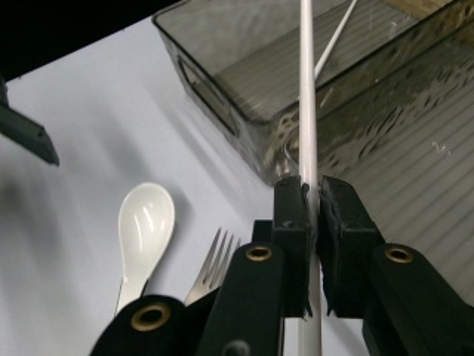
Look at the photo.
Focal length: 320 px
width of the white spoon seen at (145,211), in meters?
About 0.032 m.

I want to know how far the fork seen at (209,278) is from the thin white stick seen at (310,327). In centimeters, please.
Around 14.5 cm, point to point.

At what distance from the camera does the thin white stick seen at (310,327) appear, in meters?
Around 0.084 m.

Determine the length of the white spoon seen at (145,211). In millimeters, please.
I'd say 72 mm.

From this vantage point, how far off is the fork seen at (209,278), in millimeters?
215 mm.

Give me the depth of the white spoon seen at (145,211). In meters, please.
About 0.231 m.

